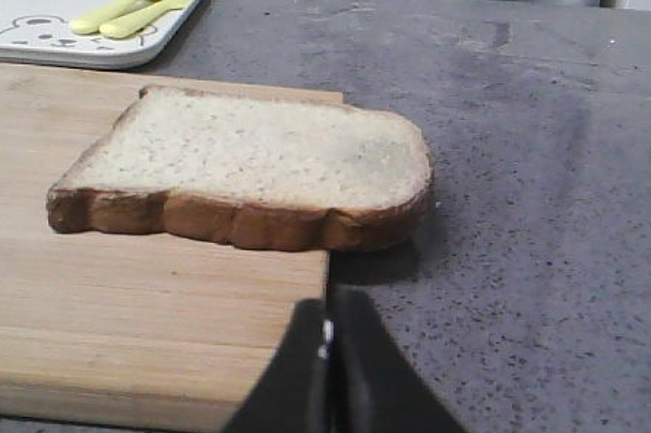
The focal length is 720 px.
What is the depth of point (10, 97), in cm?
37.2
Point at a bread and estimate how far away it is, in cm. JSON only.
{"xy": [205, 166], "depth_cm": 28.2}
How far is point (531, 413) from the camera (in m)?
0.22
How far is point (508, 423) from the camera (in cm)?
21.6
